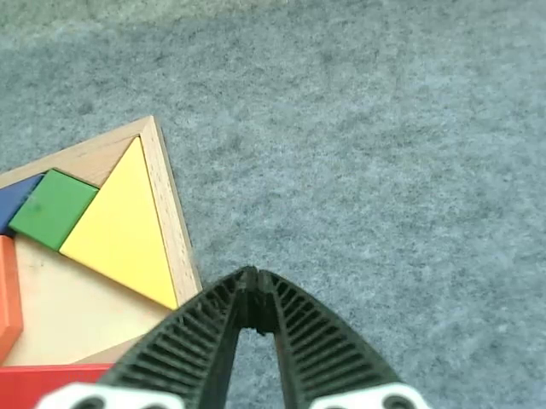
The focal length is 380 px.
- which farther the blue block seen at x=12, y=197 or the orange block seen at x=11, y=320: the blue block
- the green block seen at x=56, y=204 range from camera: 19 cm
